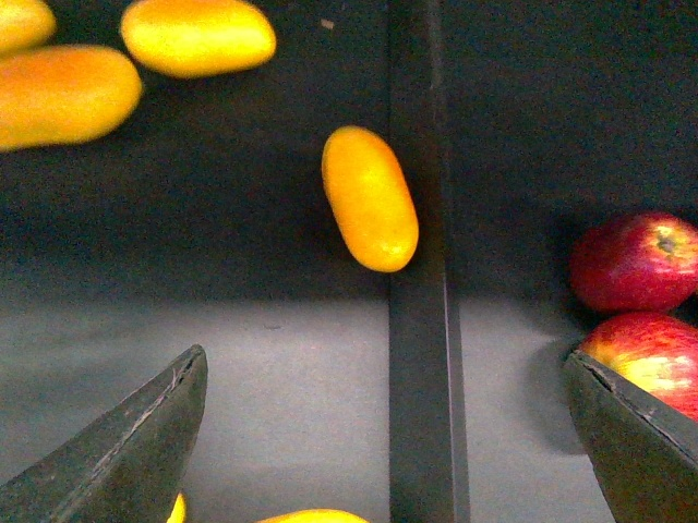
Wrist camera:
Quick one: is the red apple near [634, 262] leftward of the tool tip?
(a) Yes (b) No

b

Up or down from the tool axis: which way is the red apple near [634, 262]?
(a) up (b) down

b

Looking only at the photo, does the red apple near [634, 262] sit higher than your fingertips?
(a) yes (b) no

a

